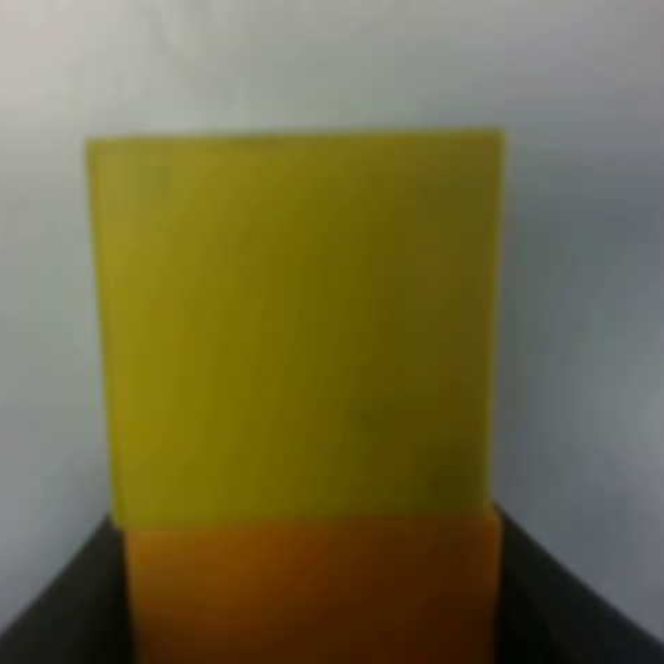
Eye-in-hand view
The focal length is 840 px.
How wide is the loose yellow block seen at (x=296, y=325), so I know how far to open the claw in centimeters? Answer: 4.2 cm
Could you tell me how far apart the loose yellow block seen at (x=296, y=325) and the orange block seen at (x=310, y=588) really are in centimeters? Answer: 3.0 cm
